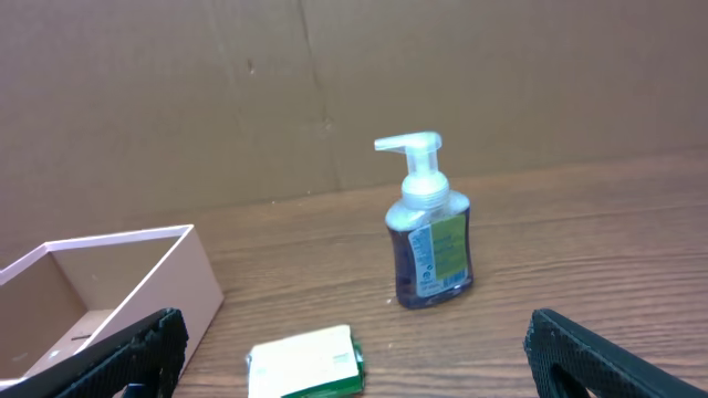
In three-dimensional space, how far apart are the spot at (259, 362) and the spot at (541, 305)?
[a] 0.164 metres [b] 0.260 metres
[b] 0.260 metres
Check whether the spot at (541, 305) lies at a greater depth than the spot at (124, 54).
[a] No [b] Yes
[a] No
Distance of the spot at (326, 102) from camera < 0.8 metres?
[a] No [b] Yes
[b] Yes
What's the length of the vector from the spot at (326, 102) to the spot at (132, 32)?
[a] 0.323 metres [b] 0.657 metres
[a] 0.323 metres
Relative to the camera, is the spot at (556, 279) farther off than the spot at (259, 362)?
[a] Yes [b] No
[a] Yes
